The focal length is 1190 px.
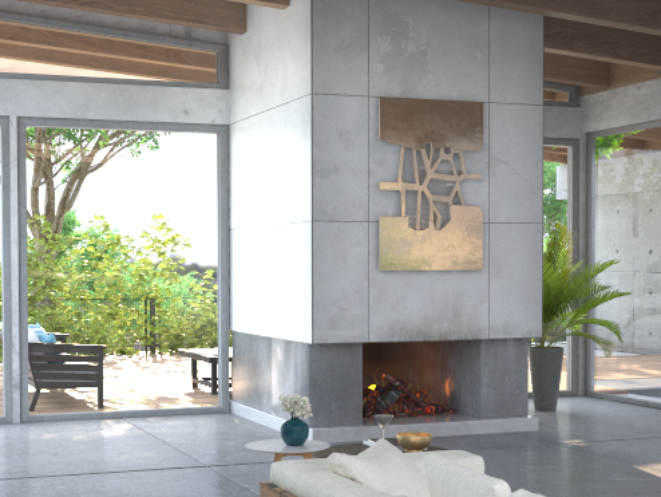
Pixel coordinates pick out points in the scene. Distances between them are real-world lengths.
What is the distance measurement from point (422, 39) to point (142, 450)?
3865 millimetres

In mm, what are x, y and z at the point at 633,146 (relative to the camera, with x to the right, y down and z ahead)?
(2961, -988, 11782)

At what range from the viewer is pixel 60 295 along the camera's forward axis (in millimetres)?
10493

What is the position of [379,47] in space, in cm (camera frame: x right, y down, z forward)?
(38, -156, 933)

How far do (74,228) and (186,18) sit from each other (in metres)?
2.10

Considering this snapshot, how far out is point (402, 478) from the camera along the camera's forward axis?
4864 millimetres

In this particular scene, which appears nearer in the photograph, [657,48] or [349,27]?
[349,27]

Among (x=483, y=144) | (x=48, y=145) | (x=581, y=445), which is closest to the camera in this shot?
(x=581, y=445)

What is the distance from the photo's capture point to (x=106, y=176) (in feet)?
35.0

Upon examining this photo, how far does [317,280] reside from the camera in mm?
9113

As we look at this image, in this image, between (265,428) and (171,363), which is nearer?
(265,428)

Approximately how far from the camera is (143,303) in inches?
424

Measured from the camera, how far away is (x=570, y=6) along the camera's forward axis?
9.28 m

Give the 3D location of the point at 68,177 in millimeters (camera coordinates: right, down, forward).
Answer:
(-2331, -630, 10539)

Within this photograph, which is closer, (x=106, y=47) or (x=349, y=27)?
(x=349, y=27)

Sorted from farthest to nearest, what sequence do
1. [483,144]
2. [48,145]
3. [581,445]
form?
[48,145] > [483,144] > [581,445]

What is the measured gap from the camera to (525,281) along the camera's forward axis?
32.2 ft

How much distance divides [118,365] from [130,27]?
10.0ft

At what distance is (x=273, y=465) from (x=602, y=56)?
668 cm

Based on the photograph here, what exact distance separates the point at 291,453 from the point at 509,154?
5028mm

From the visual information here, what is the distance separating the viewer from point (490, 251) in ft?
31.8

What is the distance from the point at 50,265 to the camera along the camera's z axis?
10457 mm

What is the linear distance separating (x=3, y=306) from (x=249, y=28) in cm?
325
